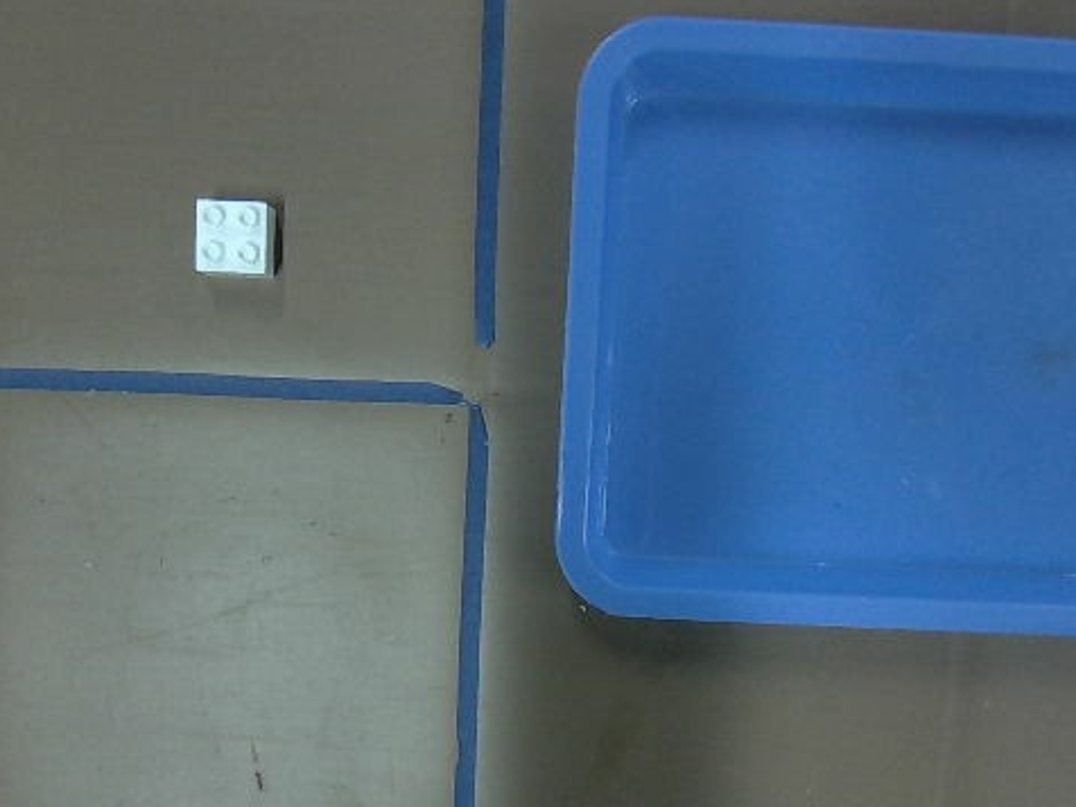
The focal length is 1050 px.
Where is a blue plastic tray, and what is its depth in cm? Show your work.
Position in the image: (894, 346)
Edges: (888, 624), (911, 32)
Span in the image = √((911 - 888)² + (624 - 32)²) = 592 px
Physical span ≈ 26.3 cm
Depth = focal length · physical span / span in the image = 1050 · 26.3 / 592 = 46.6 cm
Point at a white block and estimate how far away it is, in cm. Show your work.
Position in the image: (236, 229)
Edges: (195, 238), (274, 238)
Span in the image = 274 - 195 = 79 px
Physical span ≈ 3.6 cm
Depth = focal length · physical span / span in the image = 1050 · 3.6 / 79 = 47.8 cm
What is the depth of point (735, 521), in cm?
51.1
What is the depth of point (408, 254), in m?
0.496
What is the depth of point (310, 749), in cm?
52.1
